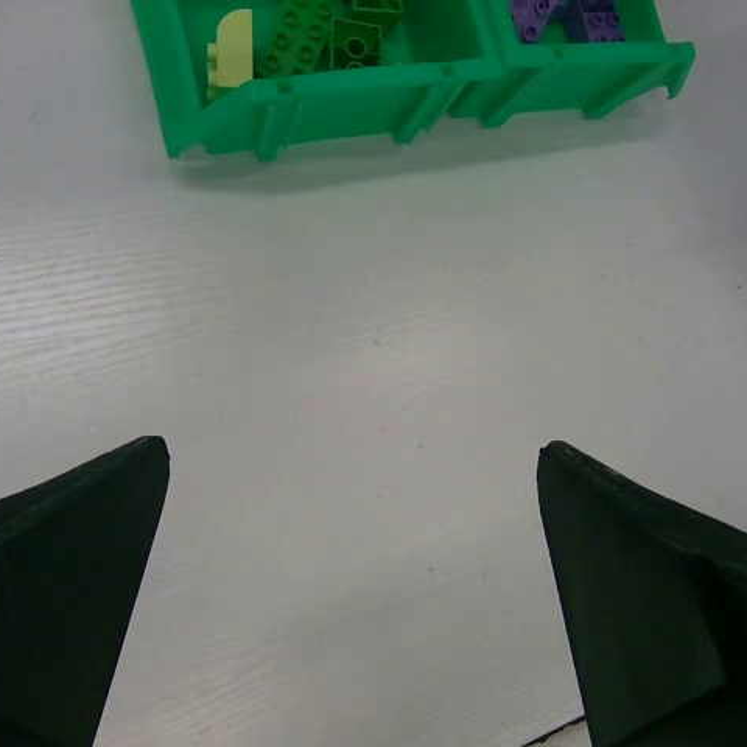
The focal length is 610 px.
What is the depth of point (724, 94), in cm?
47.8
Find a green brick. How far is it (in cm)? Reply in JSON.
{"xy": [291, 53], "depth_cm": 36.1}
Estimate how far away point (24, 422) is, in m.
0.311
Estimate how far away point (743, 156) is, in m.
0.476
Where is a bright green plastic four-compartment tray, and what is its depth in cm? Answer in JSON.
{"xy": [455, 61], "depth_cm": 31.7}
